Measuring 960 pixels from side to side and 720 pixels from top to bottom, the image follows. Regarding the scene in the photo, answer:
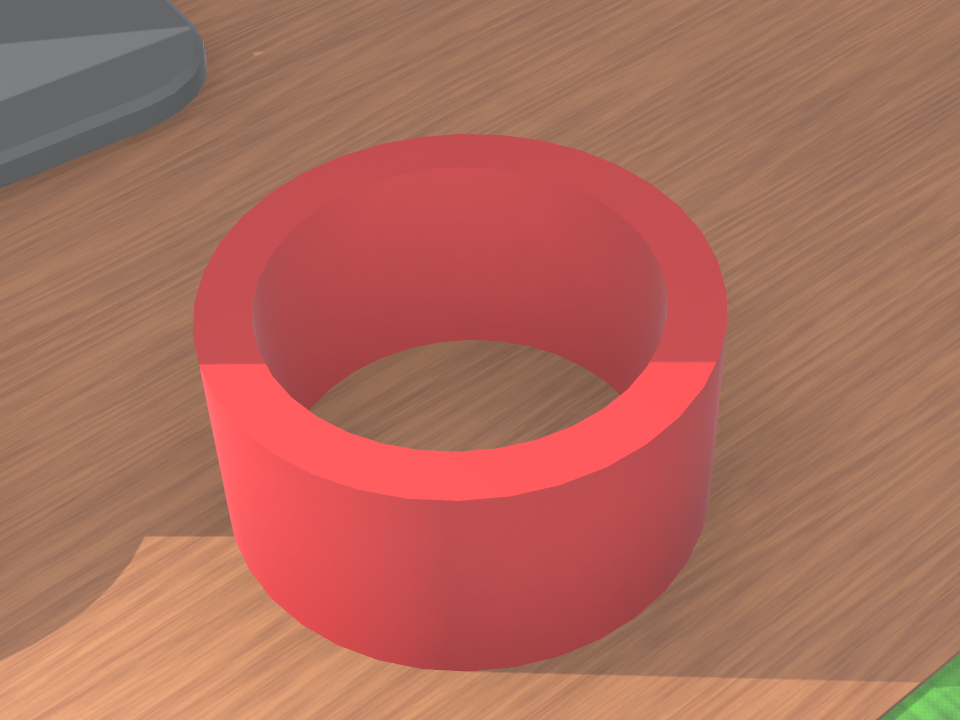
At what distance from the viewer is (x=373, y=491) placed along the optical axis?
0.284 meters

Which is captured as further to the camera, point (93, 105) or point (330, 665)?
point (93, 105)

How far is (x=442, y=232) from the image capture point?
1.164ft

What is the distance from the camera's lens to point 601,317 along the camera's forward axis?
0.355 m

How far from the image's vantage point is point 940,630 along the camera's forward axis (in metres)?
0.319

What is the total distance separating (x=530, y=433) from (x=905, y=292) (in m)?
0.093

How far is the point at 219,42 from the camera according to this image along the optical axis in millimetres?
460

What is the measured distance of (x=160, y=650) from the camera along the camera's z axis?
32.1cm

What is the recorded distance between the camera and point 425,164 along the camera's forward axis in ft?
1.130

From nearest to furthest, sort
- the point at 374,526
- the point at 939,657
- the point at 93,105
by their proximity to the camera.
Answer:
the point at 374,526
the point at 939,657
the point at 93,105

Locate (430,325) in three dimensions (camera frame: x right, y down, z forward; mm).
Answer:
(-11, -7, 373)

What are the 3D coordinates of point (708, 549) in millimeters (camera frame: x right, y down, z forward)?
(44, 37, 334)

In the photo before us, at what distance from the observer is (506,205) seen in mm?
349

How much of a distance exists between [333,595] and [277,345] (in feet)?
0.181

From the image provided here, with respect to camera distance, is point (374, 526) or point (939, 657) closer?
point (374, 526)

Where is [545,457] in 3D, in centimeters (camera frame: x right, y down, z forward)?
(1.1, 1.6, 28.8)

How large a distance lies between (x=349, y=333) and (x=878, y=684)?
12.9 centimetres

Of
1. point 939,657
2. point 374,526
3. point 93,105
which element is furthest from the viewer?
point 93,105

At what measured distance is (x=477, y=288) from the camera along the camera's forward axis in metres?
0.366

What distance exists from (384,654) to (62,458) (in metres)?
0.086

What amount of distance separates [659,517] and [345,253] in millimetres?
87

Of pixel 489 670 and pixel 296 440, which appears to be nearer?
pixel 296 440

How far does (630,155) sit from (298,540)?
0.158 m
